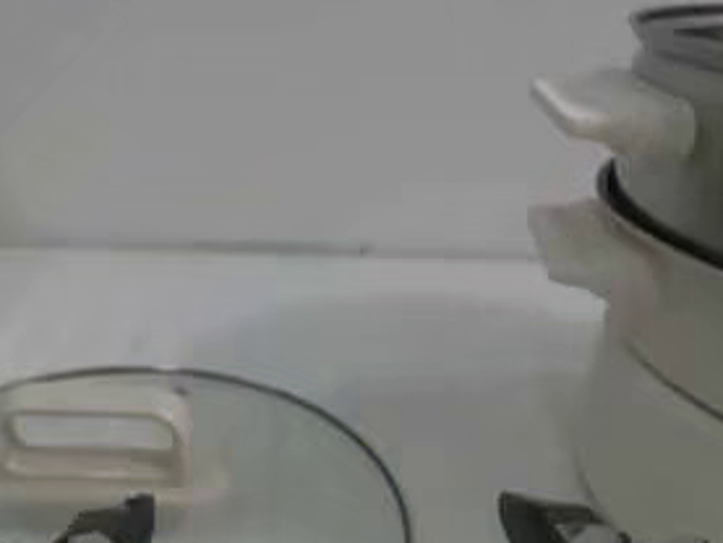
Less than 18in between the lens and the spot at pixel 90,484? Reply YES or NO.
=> YES
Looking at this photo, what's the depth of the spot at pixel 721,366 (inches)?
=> about 12.5in
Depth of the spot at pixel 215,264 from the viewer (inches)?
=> about 26.7in
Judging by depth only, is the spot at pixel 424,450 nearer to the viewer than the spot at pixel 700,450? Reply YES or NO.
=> NO
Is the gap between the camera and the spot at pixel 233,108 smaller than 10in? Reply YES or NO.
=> NO
